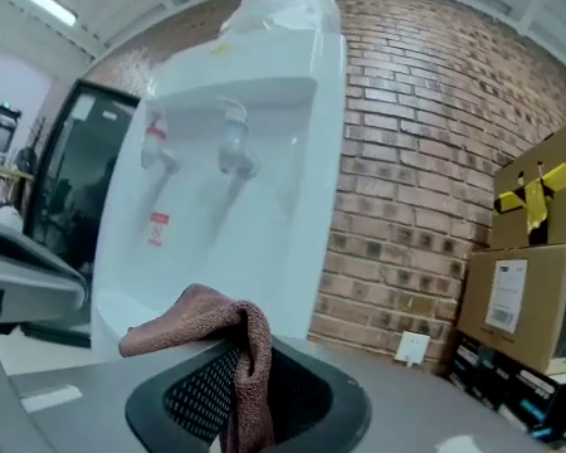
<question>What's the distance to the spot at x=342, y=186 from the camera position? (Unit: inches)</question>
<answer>22.5 in.</answer>
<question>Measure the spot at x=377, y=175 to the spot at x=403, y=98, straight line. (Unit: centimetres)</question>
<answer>33.7 cm.</answer>
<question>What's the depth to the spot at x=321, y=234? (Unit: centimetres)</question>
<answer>14.7 cm.</answer>
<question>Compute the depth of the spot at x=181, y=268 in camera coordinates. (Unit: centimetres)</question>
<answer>19.5 cm.</answer>
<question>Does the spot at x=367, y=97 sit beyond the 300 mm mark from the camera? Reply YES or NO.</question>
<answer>YES.</answer>
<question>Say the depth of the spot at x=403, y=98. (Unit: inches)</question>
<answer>22.7 in.</answer>
